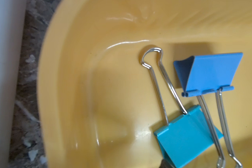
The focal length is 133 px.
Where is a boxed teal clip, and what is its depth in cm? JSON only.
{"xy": [185, 137], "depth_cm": 12.0}
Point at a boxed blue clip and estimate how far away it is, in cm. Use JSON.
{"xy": [210, 71], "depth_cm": 11.1}
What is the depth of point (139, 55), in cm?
11.4
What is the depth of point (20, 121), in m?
0.10
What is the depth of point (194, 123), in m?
0.12
